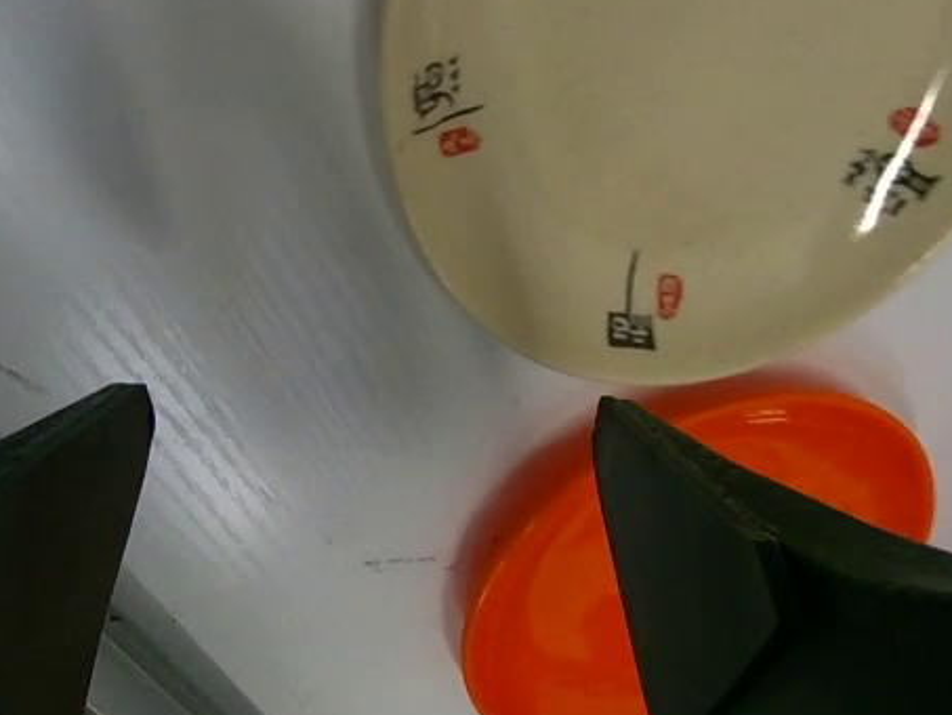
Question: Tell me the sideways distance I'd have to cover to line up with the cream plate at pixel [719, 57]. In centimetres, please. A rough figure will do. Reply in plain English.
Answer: The off-center distance of the cream plate at pixel [719, 57] from the gripper centerline is 7 cm right.

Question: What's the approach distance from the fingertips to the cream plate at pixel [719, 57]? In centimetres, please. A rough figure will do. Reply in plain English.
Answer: Only counting the approach direction, the cream plate at pixel [719, 57] is forward of the fingertip plane by 7 cm.

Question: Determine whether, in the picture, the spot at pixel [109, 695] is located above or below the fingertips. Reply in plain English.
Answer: In the picture, the spot at pixel [109, 695] is below the fingertips.

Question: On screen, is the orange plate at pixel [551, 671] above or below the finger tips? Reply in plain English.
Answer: The orange plate at pixel [551, 671] appears below the finger tips in the photo.

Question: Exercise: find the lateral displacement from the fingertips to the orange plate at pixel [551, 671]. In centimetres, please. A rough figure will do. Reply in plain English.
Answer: The horizontal offset in the image from the tool tip to the orange plate at pixel [551, 671] is 5 cm right.

